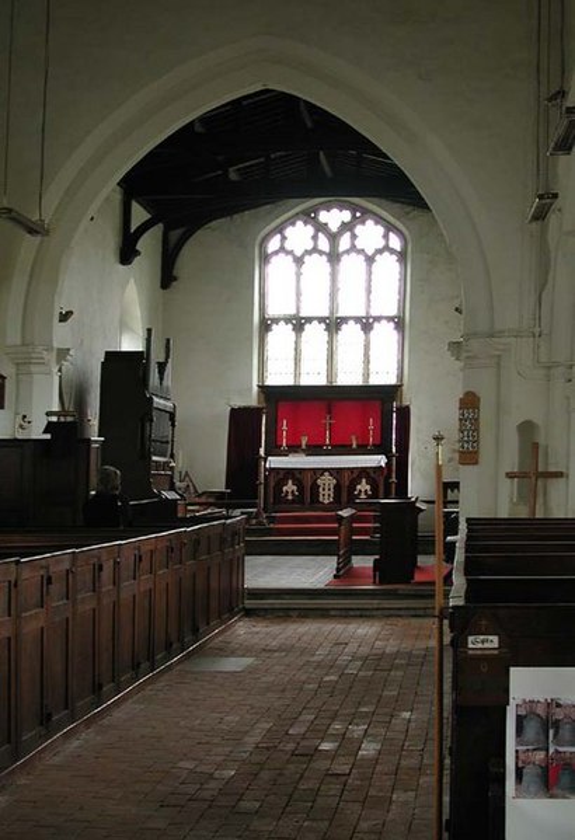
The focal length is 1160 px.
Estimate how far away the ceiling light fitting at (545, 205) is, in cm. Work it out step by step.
Edge pixels: (549, 191), (536, 223)
Real size ≈ 30.2 cm
Size in the image = √((549 - 536)² + (223 - 191)²) = 35 px
Depth = focal length × real size / size in the image = 1160 × 30.2 / 35 = 1000.9 cm
